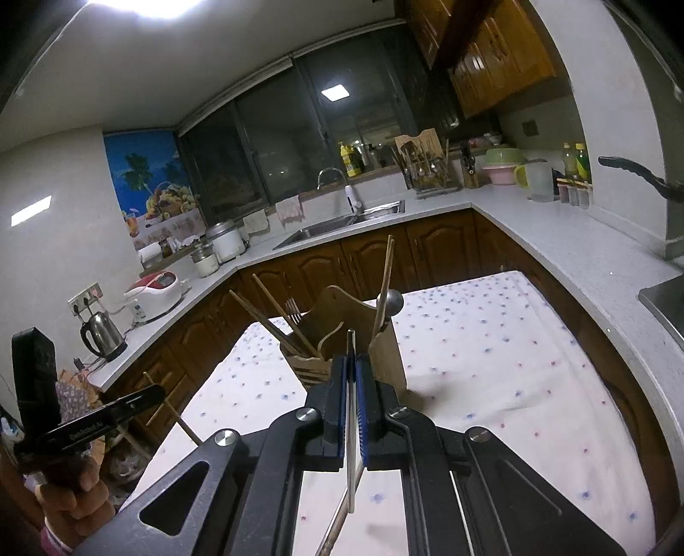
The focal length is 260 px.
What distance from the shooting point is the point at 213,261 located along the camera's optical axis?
1.66 metres

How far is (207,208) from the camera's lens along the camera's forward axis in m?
2.16

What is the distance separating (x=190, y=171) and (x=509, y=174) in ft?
8.61

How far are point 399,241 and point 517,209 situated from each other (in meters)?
0.63

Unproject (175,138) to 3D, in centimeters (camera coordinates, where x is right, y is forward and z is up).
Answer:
(-167.8, 182.6, 151.6)

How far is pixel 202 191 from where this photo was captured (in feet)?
6.91

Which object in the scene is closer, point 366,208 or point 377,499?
point 377,499

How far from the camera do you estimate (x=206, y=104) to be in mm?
1660

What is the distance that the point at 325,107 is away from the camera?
1.65 metres

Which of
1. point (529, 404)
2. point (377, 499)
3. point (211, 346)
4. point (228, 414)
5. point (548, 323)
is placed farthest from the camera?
point (211, 346)

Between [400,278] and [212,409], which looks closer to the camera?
[212,409]

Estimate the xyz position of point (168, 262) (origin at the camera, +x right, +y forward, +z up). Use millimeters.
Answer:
(-1307, 1592, 229)

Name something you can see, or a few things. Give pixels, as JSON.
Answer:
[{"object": "thin metal utensil handle", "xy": [351, 428]}, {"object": "fork", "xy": [293, 310]}]

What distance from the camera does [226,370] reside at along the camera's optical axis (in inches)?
22.97

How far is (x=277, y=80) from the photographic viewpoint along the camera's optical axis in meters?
1.58

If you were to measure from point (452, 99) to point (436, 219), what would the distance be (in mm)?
1111

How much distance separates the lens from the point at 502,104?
0.90m

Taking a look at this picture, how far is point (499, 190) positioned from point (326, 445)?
152.2 centimetres
